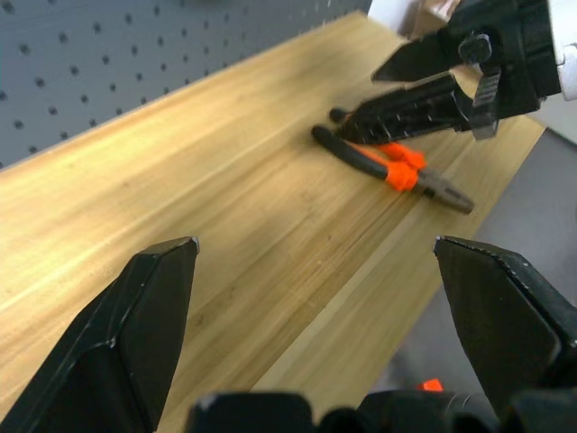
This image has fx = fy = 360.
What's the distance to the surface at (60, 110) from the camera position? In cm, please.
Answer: I'd say 25.6 cm.
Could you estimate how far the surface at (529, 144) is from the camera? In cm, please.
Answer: Its depth is about 39.3 cm.
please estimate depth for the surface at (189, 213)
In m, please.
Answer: It's roughly 0.270 m from the lens.
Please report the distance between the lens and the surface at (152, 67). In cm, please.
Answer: 29.2 cm from the camera.
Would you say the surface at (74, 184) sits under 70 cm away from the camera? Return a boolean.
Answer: true
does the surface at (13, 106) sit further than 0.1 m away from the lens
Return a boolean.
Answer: true
